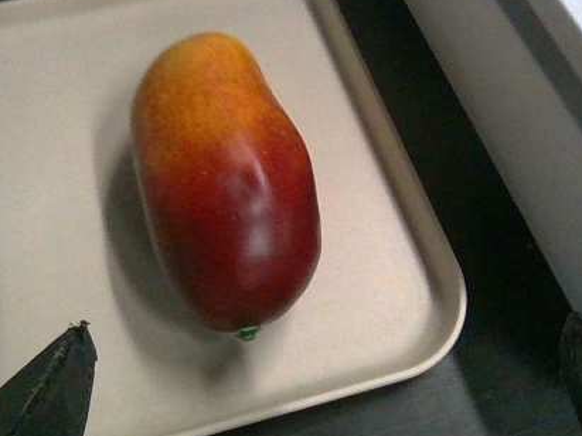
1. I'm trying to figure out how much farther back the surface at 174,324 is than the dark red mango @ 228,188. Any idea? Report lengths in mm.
34 mm.
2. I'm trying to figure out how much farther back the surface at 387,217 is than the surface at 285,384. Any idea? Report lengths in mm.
31 mm.
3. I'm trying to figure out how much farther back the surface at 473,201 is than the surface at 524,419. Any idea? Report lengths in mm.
35 mm.
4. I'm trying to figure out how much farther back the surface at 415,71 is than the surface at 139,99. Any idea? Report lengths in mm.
66 mm.
